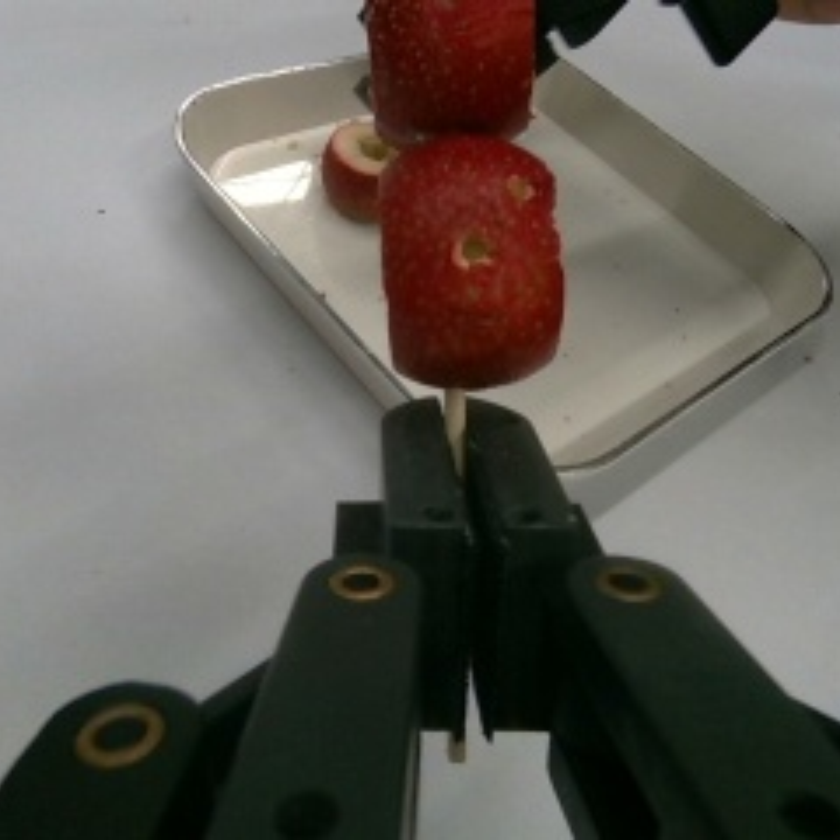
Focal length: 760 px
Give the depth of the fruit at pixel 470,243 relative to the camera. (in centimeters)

8.2 centimeters

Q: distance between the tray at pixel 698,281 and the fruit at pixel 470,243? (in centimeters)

17.3 centimeters

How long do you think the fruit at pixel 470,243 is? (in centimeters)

2.8 centimeters

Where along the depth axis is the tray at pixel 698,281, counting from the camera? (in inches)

9.0 inches

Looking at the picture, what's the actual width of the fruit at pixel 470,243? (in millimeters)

20 millimeters

